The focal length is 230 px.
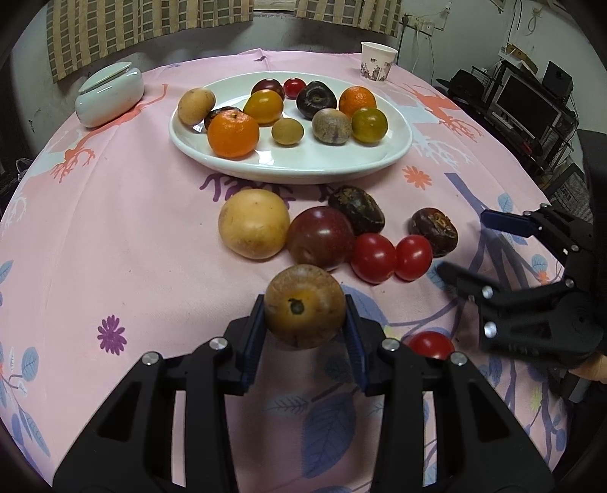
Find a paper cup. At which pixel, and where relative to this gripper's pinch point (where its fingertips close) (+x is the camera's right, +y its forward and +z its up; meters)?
[378,60], offset (0.141, 0.195, 0.375)

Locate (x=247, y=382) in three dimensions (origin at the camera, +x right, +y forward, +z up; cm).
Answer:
(-1.9, 6.8, -4.9)

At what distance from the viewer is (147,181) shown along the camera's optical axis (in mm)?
173

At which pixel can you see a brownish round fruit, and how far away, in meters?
[304, 305], 0.100 meters

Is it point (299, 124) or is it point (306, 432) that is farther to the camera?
point (299, 124)

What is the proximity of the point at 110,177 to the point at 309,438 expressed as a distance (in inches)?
10.80

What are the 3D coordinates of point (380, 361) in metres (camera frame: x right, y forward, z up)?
(0.028, 0.072, -0.044)

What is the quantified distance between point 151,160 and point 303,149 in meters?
0.154

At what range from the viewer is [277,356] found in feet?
0.379

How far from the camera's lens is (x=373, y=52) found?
0.313m

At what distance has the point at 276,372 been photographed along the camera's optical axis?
11.0 cm

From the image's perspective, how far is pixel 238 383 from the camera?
0.212 feet

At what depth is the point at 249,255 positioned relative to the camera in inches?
5.36

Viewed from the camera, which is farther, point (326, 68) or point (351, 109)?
point (326, 68)

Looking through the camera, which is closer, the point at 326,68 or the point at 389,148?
the point at 389,148

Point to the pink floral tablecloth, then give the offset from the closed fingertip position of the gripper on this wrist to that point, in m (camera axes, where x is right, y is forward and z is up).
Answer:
[132,235], offset (-0.130, 0.013, 0.039)

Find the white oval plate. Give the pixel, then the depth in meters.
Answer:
(288, 170), 0.143 meters

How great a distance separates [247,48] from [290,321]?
108.2cm

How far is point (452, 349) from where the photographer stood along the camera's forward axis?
3.95 inches

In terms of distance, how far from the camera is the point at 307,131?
0.742 feet

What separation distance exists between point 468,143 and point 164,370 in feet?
1.405
